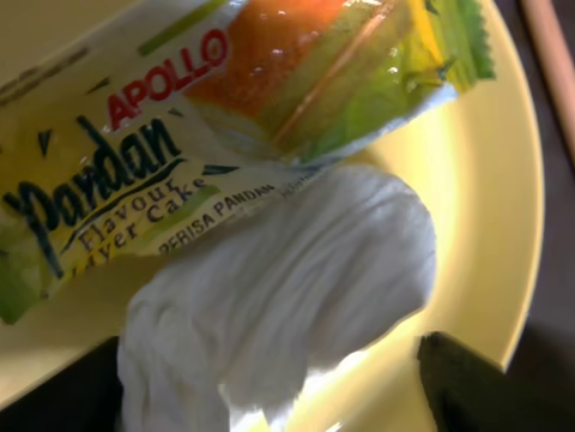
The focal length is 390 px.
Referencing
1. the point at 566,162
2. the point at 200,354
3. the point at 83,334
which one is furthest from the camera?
the point at 566,162

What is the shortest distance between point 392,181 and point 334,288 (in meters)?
0.03

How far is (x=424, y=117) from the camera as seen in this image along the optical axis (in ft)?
0.35

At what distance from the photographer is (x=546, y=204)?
12.7 cm

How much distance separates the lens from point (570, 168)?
12.6 centimetres

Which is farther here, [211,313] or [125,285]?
[125,285]

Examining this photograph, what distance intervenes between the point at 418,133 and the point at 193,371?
0.270 ft

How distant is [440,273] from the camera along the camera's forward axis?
0.379 ft

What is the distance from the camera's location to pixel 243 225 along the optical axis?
84mm

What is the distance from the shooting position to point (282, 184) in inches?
3.36

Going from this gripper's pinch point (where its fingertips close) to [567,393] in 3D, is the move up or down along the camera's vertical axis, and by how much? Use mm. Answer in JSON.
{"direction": "down", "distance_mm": 29}

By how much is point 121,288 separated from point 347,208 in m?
0.06

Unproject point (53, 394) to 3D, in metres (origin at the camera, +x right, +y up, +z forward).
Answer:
(-0.042, -0.032, 0.068)

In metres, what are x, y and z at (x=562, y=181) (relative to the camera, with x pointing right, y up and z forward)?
(0.087, 0.011, 0.126)

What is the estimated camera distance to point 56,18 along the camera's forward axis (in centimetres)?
9.0

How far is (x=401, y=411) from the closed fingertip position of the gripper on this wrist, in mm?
51

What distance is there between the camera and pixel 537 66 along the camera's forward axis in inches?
4.64

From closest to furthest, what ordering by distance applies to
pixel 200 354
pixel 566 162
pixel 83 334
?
pixel 200 354 → pixel 83 334 → pixel 566 162

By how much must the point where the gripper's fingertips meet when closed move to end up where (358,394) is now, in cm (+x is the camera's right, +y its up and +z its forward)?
(2.7, -2.1, 2.5)

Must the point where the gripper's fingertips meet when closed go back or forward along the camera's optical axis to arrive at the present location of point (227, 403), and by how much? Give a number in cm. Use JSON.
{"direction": "back", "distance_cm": 2.0}

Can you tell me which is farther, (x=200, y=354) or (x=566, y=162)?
(x=566, y=162)

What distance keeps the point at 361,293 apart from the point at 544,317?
8.9cm

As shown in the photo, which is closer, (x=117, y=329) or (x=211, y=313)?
(x=211, y=313)

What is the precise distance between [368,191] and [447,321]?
54 mm

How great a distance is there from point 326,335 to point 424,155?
2.29 inches

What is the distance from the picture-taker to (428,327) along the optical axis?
11.8 centimetres

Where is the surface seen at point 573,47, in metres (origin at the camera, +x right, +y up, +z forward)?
(0.085, 0.050, 0.119)
